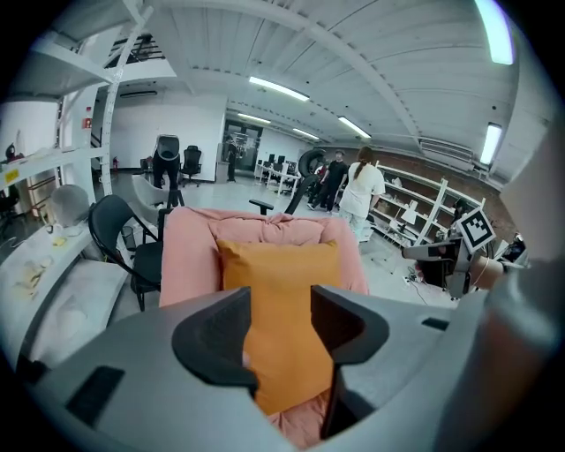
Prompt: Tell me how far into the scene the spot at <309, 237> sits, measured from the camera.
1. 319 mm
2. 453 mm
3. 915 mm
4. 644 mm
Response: 2.

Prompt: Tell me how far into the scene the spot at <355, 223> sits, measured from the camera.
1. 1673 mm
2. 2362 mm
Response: 1.

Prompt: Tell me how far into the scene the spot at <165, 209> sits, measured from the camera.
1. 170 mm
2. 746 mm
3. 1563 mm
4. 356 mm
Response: 2.

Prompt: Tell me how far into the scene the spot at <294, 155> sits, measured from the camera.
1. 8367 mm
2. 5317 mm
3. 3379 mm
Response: 2.

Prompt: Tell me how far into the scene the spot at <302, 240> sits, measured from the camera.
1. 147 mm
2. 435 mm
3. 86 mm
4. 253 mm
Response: 2.

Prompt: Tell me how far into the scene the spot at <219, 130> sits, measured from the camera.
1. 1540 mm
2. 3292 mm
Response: 2.

